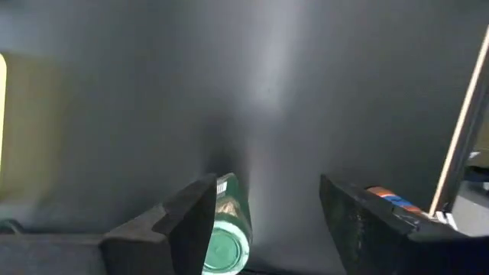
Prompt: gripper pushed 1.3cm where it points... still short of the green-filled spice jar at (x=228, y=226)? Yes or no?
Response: Yes

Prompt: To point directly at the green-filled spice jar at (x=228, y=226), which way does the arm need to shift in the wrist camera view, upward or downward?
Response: Down

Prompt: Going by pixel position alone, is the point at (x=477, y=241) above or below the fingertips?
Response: Below

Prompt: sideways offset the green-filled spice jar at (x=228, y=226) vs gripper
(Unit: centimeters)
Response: Left 2.2cm

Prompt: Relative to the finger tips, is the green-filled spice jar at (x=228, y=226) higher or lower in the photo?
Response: Lower

